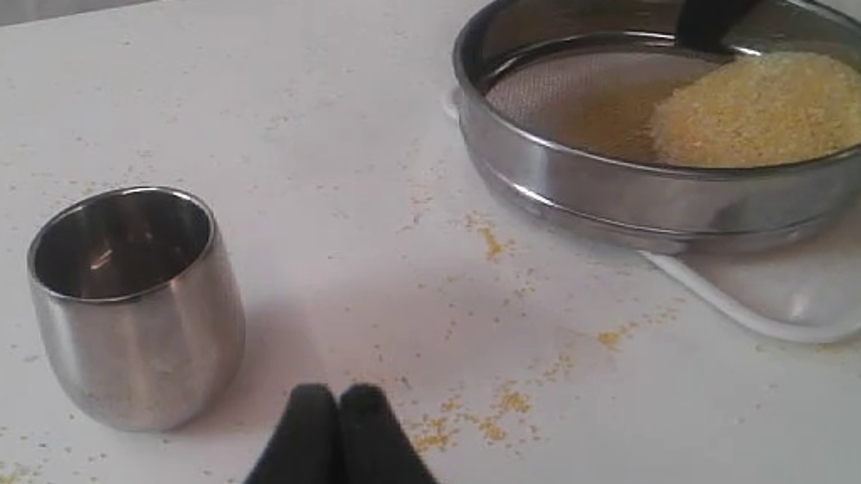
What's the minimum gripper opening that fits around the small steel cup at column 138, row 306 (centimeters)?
Approx. 6.9 centimeters
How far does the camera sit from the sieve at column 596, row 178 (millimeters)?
Approx. 348 millimeters
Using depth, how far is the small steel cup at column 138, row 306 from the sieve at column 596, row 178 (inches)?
Approx. 7.8 inches
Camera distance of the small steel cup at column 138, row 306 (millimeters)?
Approx. 264 millimeters
